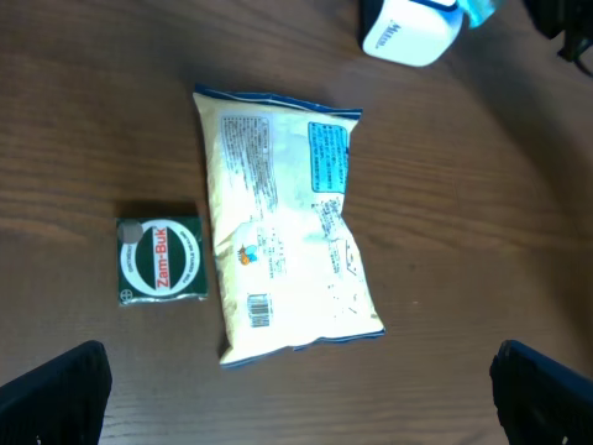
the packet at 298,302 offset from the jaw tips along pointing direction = 175 millimeters.
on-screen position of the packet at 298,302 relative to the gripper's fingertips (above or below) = Above.
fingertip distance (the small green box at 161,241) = 224 millimeters.
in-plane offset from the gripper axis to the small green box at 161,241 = Move 100 millimeters to the left and 70 millimeters down.
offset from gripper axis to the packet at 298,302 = Aligning the claw with the packet at 298,302 in the end effector's frame takes 1 millimeter to the right and 114 millimeters down.
